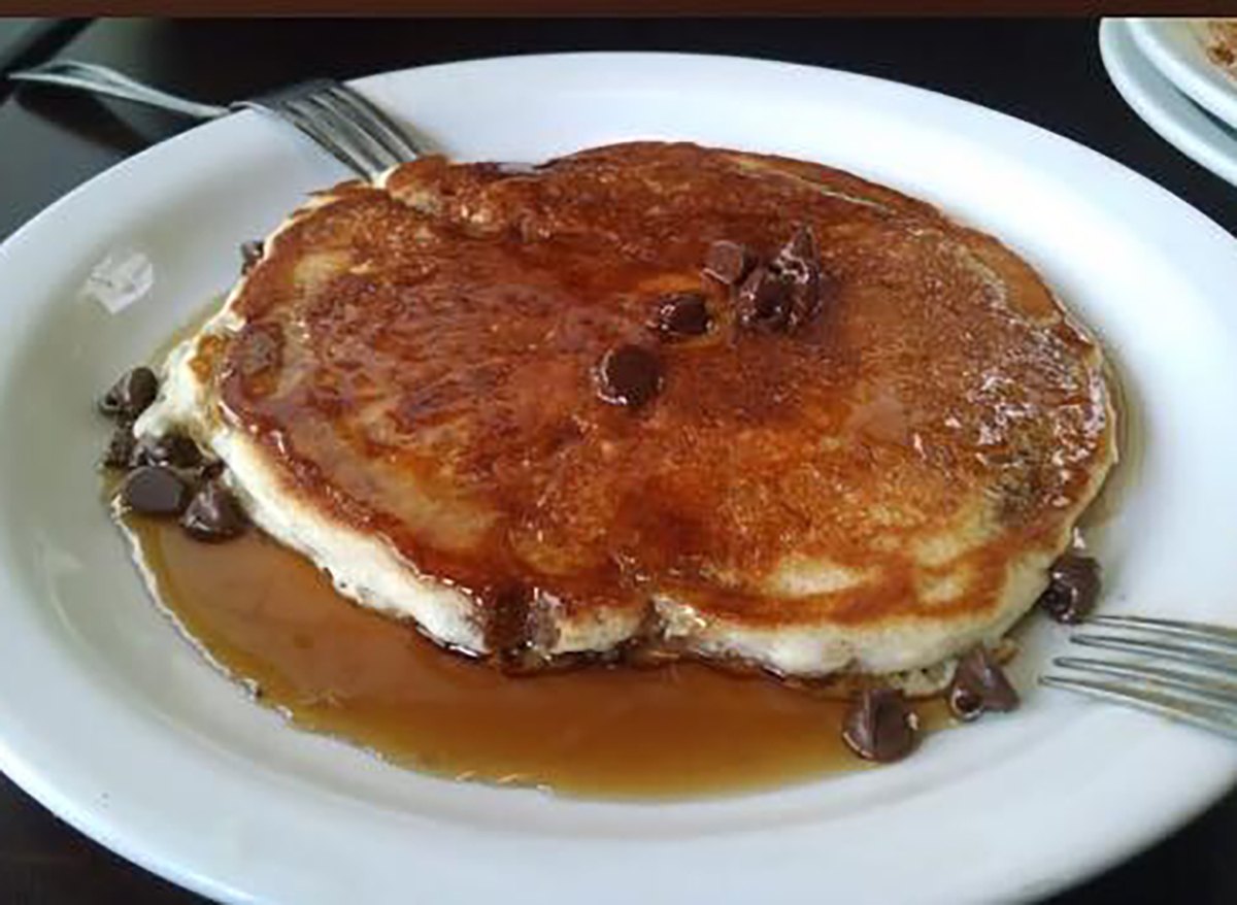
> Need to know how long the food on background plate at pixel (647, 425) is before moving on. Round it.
17 cm
